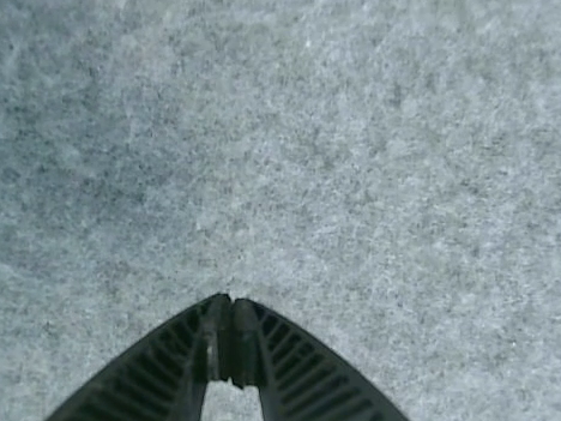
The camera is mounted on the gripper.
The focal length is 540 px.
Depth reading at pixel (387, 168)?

~17.3 cm

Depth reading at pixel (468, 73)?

~17.4 cm

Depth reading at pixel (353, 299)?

~17.3 cm

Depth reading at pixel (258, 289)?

~17.1 cm

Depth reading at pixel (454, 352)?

~17.6 cm

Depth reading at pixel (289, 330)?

~11.5 cm

